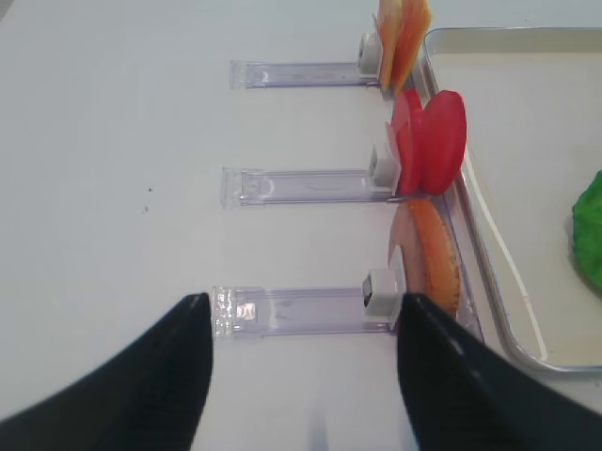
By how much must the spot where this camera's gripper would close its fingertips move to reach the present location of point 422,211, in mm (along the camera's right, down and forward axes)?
(64, -24, 129)

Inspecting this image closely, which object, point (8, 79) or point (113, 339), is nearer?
point (113, 339)

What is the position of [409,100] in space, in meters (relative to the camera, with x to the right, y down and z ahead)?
(0.069, -0.067, 0.295)

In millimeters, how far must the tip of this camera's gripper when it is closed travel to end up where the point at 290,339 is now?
182

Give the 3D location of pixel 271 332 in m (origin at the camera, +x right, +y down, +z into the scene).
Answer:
(-0.020, 0.082, 0.296)

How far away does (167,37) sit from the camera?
46.4 cm

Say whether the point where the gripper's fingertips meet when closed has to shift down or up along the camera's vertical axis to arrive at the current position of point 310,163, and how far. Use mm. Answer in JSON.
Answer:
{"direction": "up", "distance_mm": 61}

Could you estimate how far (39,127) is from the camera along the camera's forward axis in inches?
15.77

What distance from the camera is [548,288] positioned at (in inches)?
11.74

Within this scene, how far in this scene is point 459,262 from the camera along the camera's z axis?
0.30 metres

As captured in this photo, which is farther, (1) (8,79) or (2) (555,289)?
(1) (8,79)

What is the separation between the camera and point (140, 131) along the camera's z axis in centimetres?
39.5

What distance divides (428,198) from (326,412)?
161mm

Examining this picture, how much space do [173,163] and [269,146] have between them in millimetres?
79

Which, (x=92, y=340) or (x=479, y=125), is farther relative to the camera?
(x=479, y=125)

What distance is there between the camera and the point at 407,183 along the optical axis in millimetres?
318

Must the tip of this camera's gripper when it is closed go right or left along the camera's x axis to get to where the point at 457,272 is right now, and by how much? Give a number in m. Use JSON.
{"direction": "right", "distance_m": 0.080}

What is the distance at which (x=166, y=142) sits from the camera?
0.39 meters

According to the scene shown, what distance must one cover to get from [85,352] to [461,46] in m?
0.40

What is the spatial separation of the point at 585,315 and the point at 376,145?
0.563 ft

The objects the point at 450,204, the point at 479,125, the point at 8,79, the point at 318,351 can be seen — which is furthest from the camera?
the point at 8,79

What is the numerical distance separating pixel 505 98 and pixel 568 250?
14.6 centimetres

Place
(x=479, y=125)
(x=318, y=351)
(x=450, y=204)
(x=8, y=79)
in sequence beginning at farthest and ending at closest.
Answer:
(x=8, y=79), (x=479, y=125), (x=450, y=204), (x=318, y=351)

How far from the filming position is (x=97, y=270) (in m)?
0.33

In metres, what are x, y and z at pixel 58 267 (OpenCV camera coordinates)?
(-0.172, 0.045, 0.329)

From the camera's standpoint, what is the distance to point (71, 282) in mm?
323

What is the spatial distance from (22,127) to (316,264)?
0.29 metres
